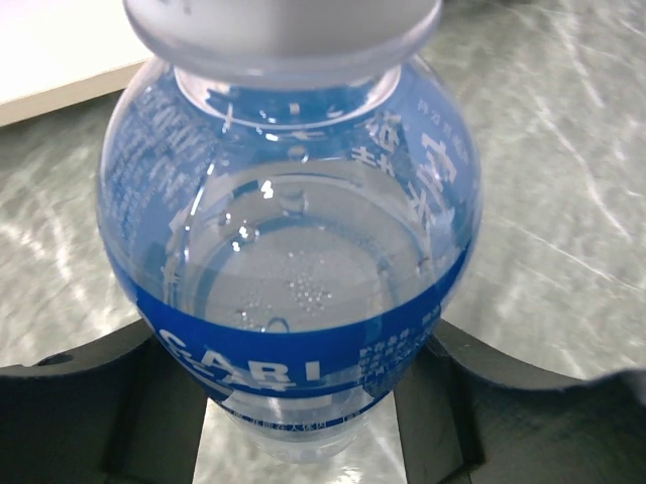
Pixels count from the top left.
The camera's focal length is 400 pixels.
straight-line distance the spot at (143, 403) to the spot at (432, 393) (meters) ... 0.061
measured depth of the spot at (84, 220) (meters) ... 0.248
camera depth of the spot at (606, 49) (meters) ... 0.308
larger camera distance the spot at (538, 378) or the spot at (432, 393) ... spot at (432, 393)
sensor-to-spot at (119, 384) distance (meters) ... 0.071
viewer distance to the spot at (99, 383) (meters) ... 0.064
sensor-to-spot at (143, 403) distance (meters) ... 0.080
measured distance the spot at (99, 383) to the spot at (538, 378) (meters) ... 0.073
